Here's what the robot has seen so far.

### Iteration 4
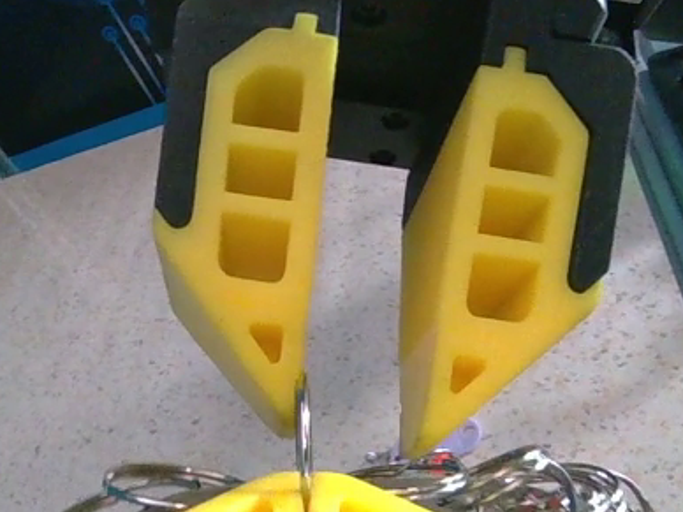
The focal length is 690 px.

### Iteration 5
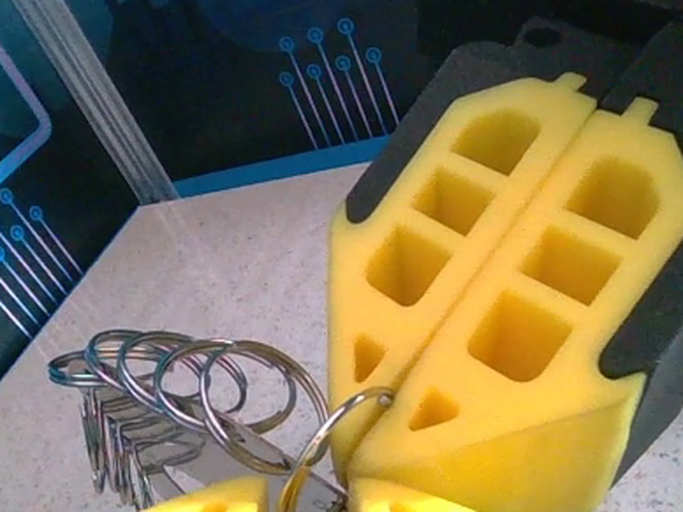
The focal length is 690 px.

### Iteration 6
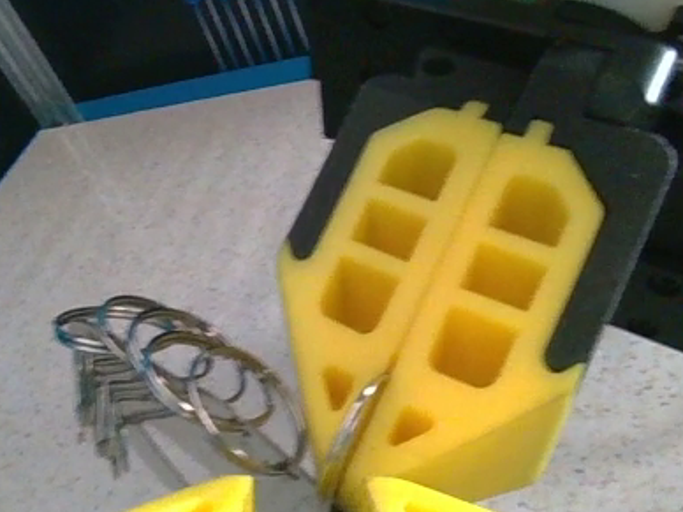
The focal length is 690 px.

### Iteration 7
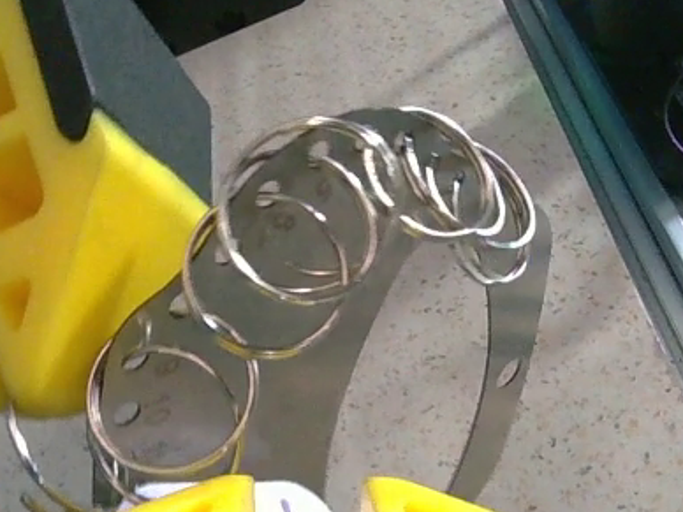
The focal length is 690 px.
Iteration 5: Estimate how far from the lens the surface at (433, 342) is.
approx. 0.092 metres

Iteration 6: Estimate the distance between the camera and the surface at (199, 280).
approx. 0.546 metres

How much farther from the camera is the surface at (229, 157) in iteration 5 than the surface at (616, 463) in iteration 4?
0.573 metres

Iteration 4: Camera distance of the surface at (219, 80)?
approx. 0.108 metres

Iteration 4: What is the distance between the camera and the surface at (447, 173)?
approx. 0.120 metres

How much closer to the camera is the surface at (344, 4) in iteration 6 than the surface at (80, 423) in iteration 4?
0.335 metres

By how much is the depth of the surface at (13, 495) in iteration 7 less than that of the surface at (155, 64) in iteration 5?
0.415 metres

